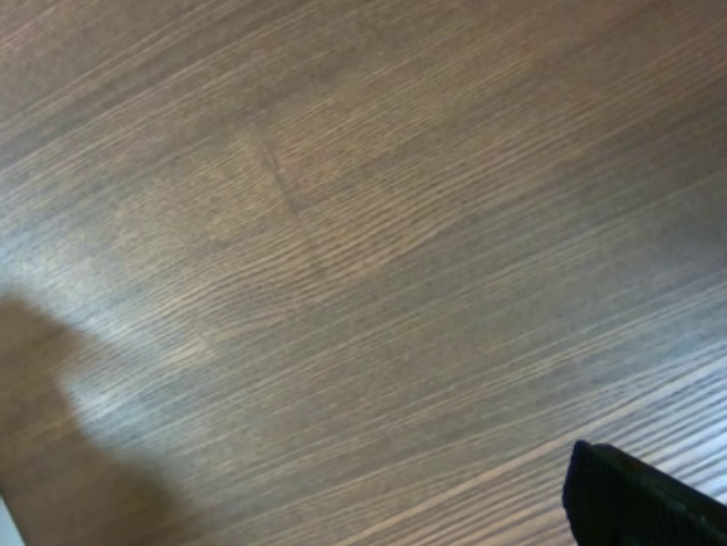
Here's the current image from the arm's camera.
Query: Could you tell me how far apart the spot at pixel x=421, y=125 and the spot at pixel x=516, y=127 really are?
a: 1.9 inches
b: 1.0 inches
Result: a
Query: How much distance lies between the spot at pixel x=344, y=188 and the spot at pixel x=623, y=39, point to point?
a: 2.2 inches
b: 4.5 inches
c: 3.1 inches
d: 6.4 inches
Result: d
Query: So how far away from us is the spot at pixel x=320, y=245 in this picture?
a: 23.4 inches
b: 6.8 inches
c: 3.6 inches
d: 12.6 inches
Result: d
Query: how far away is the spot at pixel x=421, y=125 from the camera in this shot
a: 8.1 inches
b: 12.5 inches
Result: b
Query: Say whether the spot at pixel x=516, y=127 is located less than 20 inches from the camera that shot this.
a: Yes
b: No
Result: a
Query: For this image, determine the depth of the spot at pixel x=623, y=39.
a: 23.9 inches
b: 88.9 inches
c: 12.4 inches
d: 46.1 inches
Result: c
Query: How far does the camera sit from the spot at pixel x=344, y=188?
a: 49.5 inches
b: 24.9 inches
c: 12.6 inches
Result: c
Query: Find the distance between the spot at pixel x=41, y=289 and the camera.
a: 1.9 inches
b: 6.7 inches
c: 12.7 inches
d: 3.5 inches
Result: c
